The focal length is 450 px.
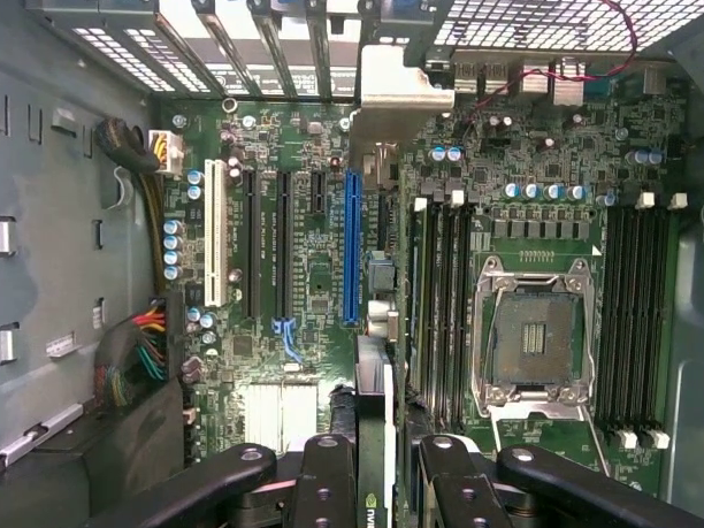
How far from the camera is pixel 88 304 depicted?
21.1 centimetres

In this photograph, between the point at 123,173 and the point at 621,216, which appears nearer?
the point at 123,173

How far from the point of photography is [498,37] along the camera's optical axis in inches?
8.86

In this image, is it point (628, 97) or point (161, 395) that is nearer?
point (161, 395)

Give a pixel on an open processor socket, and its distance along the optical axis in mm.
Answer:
(536, 334), 284 mm

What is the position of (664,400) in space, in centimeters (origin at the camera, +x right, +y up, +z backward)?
(20.1, -8.8, -28.8)

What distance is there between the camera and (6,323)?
0.522 ft

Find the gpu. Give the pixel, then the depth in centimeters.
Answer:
(375, 410), 13.1 centimeters

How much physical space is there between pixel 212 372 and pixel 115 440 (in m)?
0.094

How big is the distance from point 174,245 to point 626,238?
0.902 ft

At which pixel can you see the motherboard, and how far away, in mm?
(313,288), 280 mm

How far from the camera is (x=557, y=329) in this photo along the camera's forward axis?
28.3 centimetres

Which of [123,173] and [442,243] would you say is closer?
[123,173]

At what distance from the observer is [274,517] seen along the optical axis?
0.302ft

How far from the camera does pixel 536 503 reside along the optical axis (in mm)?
93

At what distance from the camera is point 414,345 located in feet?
0.926

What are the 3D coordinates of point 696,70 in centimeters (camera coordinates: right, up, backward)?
(17.3, 9.7, -22.5)

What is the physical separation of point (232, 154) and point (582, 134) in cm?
21.4

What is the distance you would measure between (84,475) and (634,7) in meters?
0.290

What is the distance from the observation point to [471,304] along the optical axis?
28.2 cm
